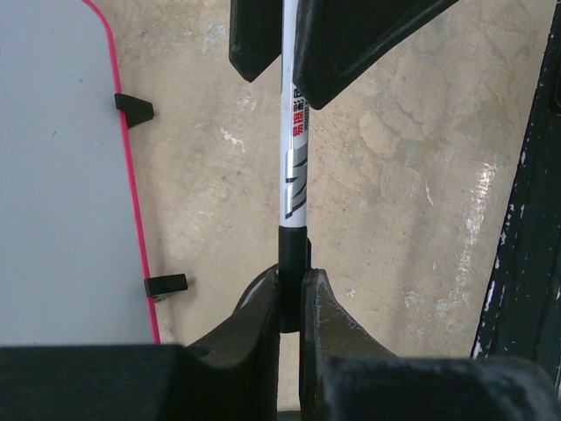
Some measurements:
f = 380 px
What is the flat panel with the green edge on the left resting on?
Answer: Its edge is pink, not green; it's over a tan, mottled surface.
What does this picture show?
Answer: A white marker with a black end is held upright in the frame between black gripper parts, above a tan, mottled surface.
Guess how far the marker at (294, 158) is from the lens. Give it in mm. No need to be exact.
Answer: 134 mm
What's the depth of the point at (226, 120) in this frame (mm)? No need to be exact.
Answer: 329 mm
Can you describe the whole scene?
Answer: A white marker with a black end and some red and black printing runs down the middle of the view, with black gripper parts at the top and bottom. Behind it is a worn, tan surface. On the left is a pale flat panel with a pink edge and small black pieces along it, and a dark strip runs along the right side.
How far do you reckon the marker at (294, 158) is from the point at (287, 178) (mm)? No need to be exact.
Answer: 8 mm
